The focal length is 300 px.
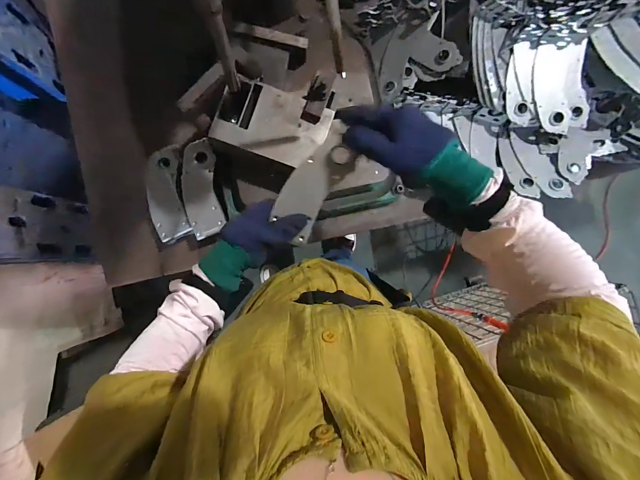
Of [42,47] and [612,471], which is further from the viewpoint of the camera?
[42,47]

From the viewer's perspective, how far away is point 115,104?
601 mm

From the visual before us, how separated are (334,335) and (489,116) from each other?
60.8 centimetres

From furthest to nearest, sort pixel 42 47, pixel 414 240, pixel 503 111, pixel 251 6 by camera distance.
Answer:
1. pixel 414 240
2. pixel 42 47
3. pixel 503 111
4. pixel 251 6

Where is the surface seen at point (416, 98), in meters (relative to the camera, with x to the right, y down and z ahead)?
(0.201, -0.294, 0.616)

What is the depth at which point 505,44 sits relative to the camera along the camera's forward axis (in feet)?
1.86

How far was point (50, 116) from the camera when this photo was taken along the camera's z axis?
2.726 feet

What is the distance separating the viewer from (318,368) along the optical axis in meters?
0.24

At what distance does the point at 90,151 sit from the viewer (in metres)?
0.59

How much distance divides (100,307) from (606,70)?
150.9 centimetres

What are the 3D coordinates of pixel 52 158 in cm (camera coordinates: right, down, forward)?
(-75.4, -23.1, 85.1)

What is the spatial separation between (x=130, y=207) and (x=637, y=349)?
2.444ft

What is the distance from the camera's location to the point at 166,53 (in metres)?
0.65

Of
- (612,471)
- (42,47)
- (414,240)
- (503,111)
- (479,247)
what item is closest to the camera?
(612,471)

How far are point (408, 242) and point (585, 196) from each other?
2.767ft

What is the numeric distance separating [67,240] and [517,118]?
1045 millimetres

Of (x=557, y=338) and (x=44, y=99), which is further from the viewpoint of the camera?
(x=44, y=99)

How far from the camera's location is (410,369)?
0.23 m

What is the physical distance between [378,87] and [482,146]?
0.831ft

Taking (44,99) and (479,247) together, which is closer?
(479,247)

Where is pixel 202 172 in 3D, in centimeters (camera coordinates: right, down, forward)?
(-21.8, -12.6, 55.9)

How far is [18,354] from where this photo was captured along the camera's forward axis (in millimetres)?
720

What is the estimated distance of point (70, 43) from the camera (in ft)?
1.91
